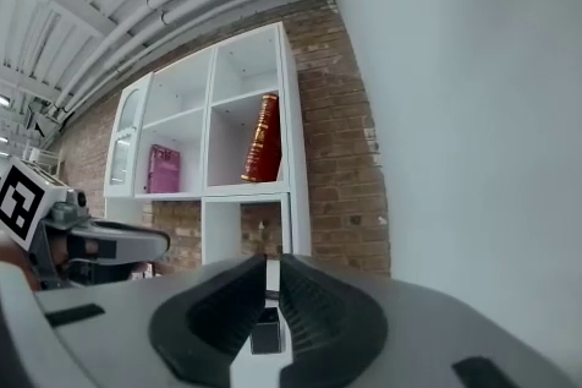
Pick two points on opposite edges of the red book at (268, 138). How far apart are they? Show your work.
Actual size ≈ 25.4 cm
Edges: (258, 181), (278, 99)
Size in the image = √((278 − 258)² + (181 − 99)²) = 84 px
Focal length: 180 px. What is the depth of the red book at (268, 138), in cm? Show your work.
Depth = focal length × actual size / size in the image = 180 × 25.4 / 84 = 54.4 cm
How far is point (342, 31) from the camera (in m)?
0.841
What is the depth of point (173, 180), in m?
0.866
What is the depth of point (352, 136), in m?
0.743
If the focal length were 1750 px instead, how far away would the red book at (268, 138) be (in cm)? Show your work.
Depth = focal length × actual size / size in the image = 1750 × 25.4 / 84 = 529.2 cm
